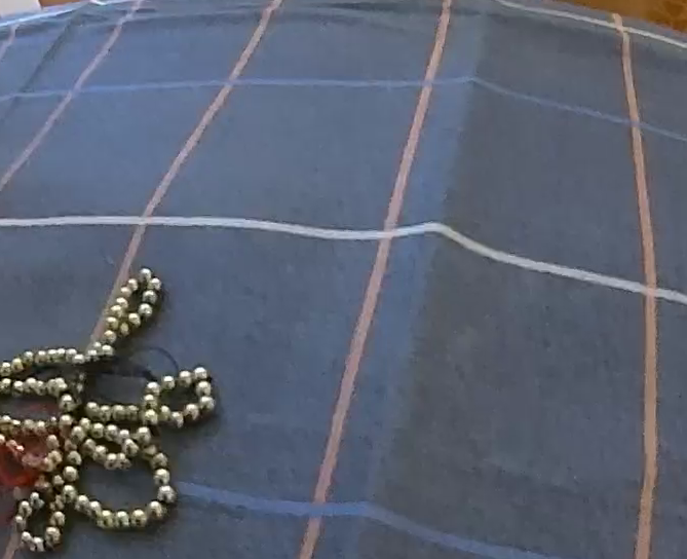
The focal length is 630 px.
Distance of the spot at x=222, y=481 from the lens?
around 15.9 cm
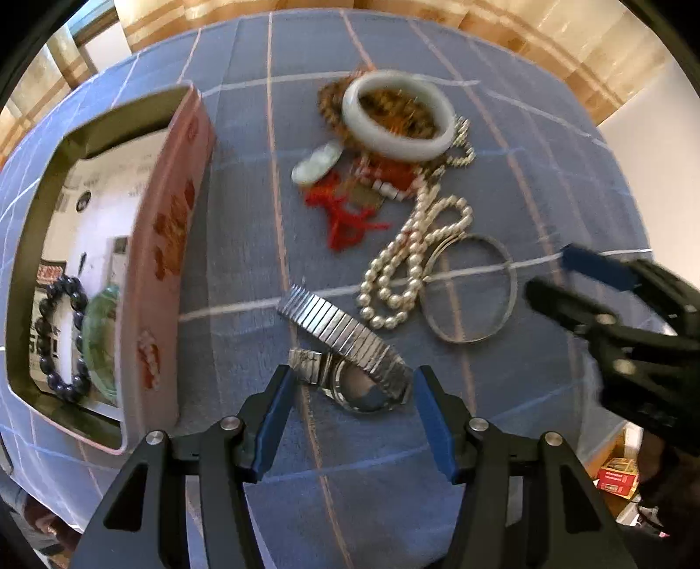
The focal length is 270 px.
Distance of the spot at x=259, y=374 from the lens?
around 12.5 cm
